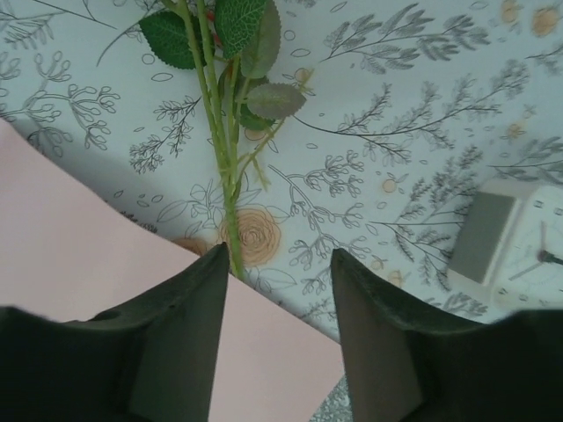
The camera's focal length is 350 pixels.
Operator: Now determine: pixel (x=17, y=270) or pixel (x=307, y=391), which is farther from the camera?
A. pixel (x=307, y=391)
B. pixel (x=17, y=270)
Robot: A.
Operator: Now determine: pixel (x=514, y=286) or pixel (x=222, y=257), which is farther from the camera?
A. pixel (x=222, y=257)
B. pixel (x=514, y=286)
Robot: B.
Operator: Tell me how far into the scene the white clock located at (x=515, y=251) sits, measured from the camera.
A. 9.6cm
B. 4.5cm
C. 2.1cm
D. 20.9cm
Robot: D.
